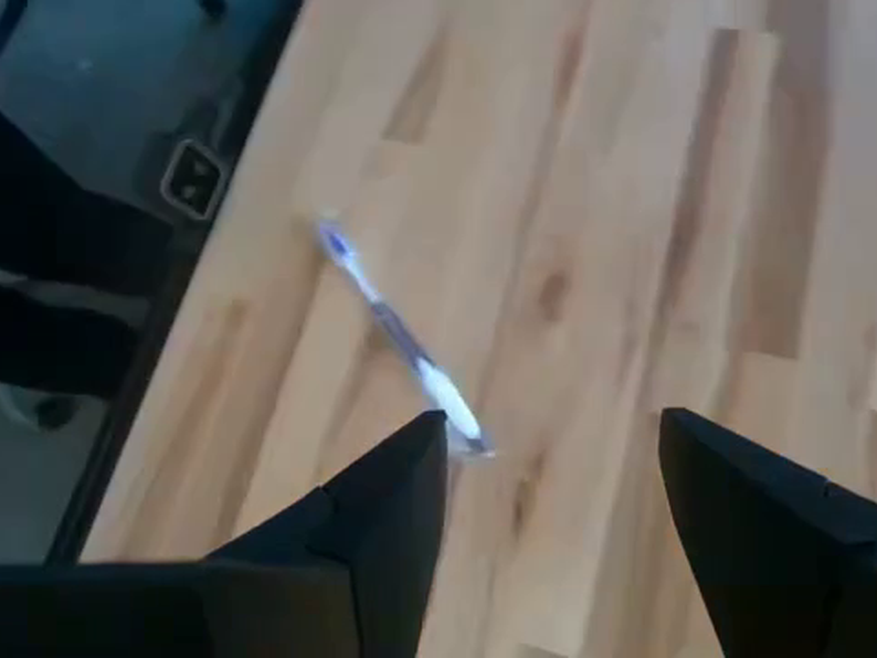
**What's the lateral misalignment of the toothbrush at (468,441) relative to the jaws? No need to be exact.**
3 cm to the left

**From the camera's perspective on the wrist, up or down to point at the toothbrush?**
Down

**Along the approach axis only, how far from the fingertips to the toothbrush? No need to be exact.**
22 cm

